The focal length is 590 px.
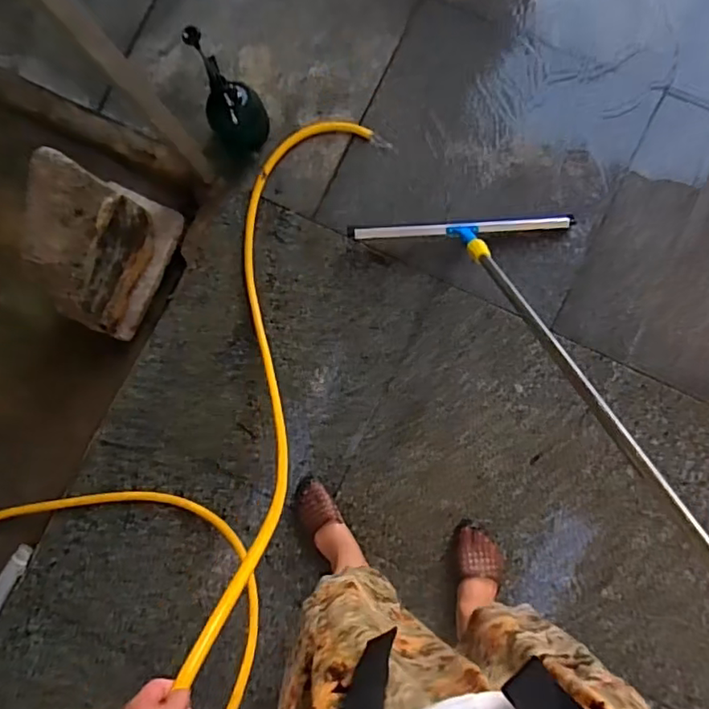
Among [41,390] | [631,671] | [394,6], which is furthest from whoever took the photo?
[41,390]

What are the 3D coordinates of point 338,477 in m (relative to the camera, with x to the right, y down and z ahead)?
(-0.034, 0.269, 1.281)

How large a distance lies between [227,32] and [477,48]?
0.59 metres

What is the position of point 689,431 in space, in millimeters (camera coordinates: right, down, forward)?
(703, 161, 1233)

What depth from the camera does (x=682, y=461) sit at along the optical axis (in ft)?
4.03

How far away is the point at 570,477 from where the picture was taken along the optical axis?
124.7 centimetres

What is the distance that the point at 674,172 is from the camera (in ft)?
4.15

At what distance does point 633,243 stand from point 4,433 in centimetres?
154.8

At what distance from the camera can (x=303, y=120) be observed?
1.37 metres

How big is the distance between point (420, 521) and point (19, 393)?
103.1 cm

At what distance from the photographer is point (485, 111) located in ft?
4.35

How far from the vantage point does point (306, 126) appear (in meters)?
1.36

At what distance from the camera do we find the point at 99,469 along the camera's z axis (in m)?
1.33

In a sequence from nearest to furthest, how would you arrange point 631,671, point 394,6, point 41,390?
point 631,671 < point 394,6 < point 41,390

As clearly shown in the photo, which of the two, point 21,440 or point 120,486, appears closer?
point 120,486

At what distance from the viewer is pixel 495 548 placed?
4.062ft

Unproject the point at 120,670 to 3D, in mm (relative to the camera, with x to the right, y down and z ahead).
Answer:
(-502, 680, 1262)

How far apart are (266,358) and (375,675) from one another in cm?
82.3

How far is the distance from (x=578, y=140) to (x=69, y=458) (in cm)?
148.2

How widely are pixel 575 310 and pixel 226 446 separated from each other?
823 millimetres

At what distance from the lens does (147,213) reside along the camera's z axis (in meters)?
1.31

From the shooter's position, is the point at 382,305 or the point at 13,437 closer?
the point at 382,305
